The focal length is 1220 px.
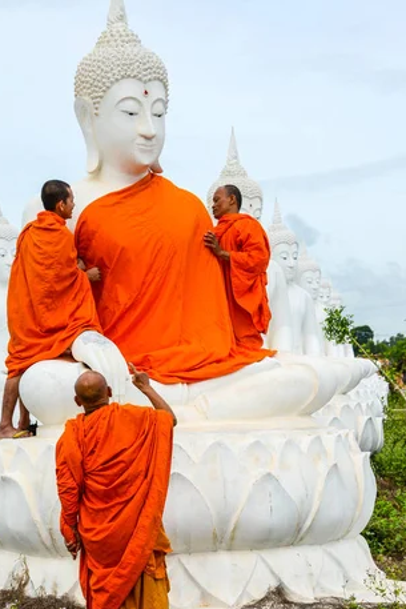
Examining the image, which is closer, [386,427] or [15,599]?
[15,599]

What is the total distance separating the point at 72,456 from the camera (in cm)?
504

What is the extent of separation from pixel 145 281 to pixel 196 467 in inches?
49.9

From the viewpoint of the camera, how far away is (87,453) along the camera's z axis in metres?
5.06

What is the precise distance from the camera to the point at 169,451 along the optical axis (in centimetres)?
514

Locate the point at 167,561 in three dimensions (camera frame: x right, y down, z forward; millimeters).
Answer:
(-181, 1294, 6156)

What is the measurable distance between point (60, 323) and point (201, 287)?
0.98 meters

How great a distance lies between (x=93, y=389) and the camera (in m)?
5.13

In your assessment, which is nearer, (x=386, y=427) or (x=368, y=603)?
(x=368, y=603)

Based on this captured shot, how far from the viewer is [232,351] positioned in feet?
23.1

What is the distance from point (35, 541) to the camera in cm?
629

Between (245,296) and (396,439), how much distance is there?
6.97 meters

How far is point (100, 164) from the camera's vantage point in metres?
7.28

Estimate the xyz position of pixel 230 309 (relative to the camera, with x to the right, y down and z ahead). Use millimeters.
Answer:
(167, 32, 7328)

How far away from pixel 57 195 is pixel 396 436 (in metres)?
8.21

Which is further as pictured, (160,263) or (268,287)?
(268,287)

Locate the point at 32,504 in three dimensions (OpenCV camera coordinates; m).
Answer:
(-0.87, 1.02, 6.25)

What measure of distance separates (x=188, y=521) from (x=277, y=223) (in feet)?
31.3

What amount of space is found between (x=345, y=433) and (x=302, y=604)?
3.55 feet

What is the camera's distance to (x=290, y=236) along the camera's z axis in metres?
14.8

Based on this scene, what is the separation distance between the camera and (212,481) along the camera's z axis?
20.1ft

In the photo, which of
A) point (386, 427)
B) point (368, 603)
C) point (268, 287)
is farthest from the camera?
point (386, 427)

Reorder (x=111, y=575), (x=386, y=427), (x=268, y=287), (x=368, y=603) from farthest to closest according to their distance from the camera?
(x=386, y=427) → (x=268, y=287) → (x=368, y=603) → (x=111, y=575)
